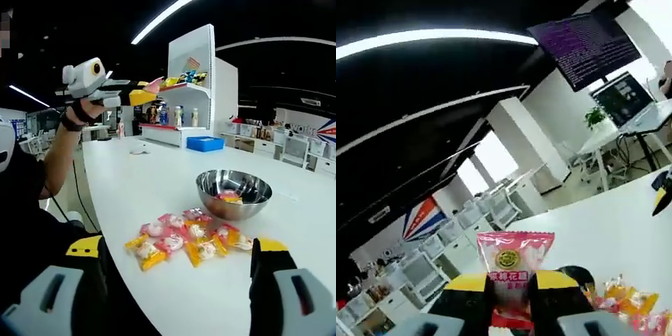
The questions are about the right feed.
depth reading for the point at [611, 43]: 690mm
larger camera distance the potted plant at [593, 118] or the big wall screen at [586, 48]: the potted plant
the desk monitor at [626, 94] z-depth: 757mm
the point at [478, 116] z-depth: 4795mm
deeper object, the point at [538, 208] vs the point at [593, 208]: the point at [538, 208]
